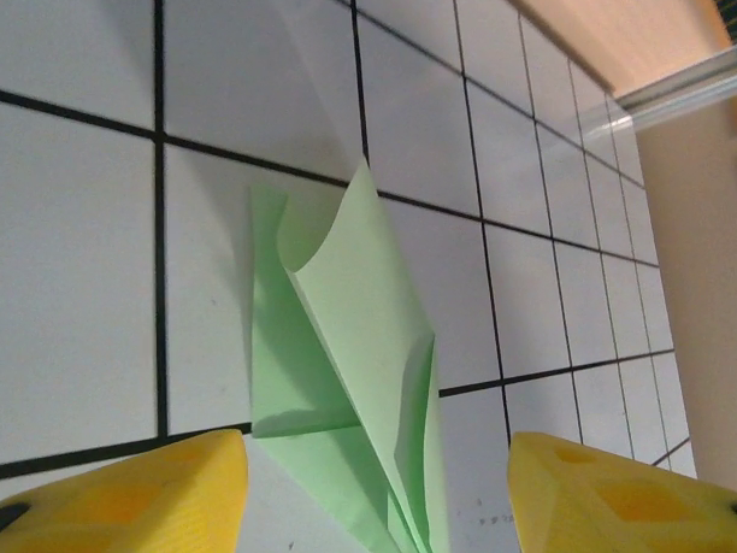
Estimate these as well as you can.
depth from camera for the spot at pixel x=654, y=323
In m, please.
About 0.521 m
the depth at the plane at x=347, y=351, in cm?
About 19.4 cm
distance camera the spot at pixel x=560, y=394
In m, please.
About 0.333 m
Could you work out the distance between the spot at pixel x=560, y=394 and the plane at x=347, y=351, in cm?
About 20.6 cm
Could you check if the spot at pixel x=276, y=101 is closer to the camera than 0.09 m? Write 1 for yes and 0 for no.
0
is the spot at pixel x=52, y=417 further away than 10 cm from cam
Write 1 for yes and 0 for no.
1
